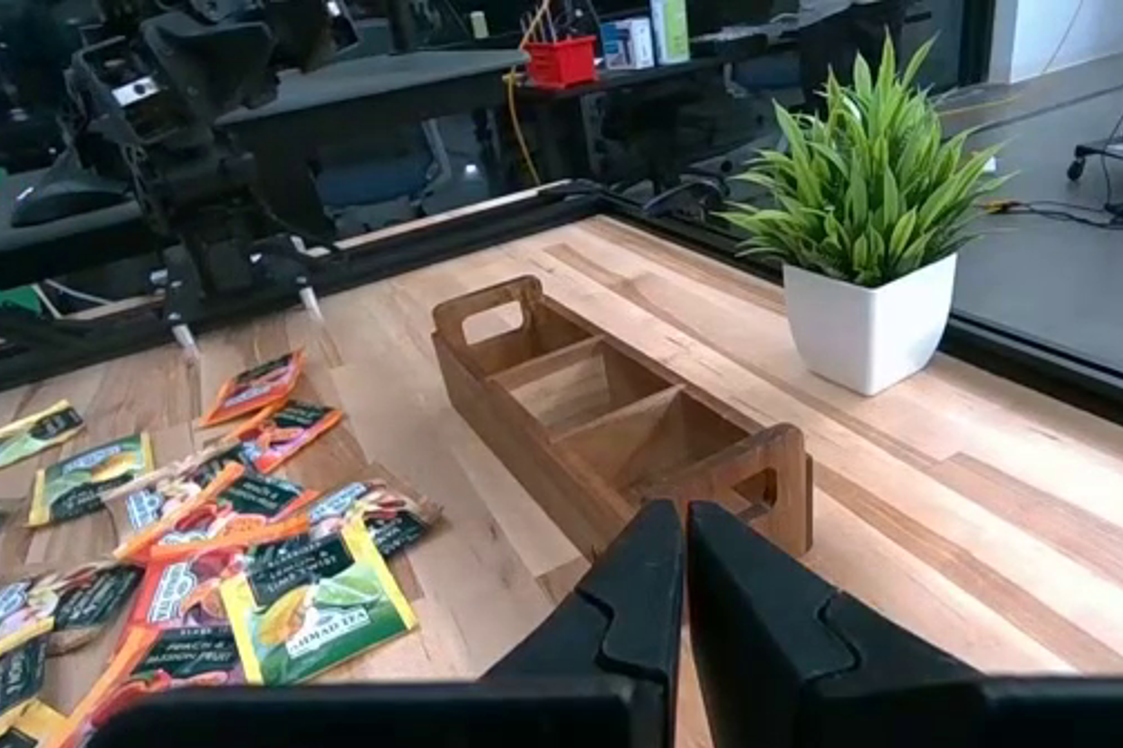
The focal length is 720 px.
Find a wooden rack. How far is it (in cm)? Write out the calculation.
Position in the image: (612, 436)
Edge pixels: (563, 530), (659, 364)
Size in the image = sqrt((659 - 563)**2 + (530 - 364)**2) = 192 px
Physical size ~ 9.5 cm
Depth = focal length * physical size / size in the image = 720 * 9.5 / 192 = 35.6 cm
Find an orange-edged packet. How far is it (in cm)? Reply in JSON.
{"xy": [289, 425], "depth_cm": 45.4}
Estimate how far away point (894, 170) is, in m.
0.344
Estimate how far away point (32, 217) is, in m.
0.834
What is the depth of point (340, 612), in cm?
30.4
